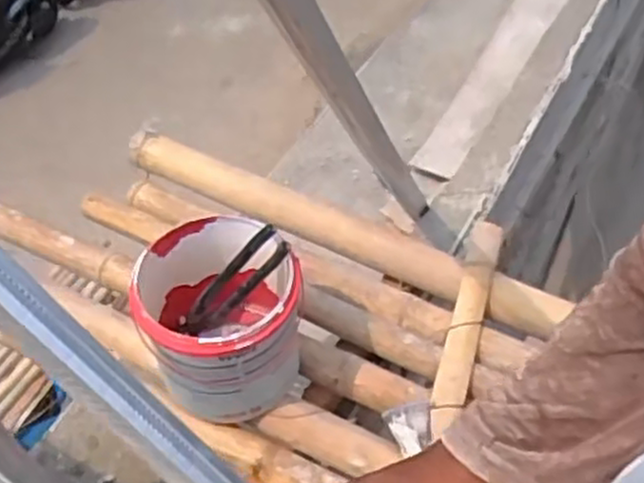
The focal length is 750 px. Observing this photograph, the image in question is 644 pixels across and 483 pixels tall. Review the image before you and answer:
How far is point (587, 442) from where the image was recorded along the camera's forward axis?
1.366ft

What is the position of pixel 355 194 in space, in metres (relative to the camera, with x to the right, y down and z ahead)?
(0.092, -0.130, 2.052)

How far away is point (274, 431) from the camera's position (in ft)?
3.111

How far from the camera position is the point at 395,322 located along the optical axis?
3.359 feet

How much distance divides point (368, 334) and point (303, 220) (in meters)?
0.211

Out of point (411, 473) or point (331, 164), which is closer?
point (411, 473)

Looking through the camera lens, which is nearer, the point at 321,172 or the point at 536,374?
the point at 536,374

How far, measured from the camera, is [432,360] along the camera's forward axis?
98.5 centimetres

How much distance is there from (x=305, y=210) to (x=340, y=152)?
1024mm

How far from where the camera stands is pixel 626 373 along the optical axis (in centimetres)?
39.7

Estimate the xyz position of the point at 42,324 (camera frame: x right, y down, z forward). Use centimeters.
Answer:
(-10.2, 3.0, 27.5)

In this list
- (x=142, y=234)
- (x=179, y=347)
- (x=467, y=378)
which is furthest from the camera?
(x=142, y=234)

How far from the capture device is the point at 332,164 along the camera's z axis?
6.940 feet

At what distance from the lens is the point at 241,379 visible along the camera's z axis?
2.809 ft

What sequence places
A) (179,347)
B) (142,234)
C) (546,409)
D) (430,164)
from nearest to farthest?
1. (546,409)
2. (179,347)
3. (142,234)
4. (430,164)

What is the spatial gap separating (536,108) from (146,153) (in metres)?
0.710

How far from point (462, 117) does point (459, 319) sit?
1.237 metres

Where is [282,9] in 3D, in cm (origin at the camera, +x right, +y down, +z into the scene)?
(-3.2, -19.3, 62.1)

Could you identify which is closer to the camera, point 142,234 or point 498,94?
point 142,234

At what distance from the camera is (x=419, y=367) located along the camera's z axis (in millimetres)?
995

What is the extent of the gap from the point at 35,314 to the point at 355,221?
0.822 meters

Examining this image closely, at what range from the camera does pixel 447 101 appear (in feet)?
7.500

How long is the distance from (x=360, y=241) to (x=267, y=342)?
0.307 m
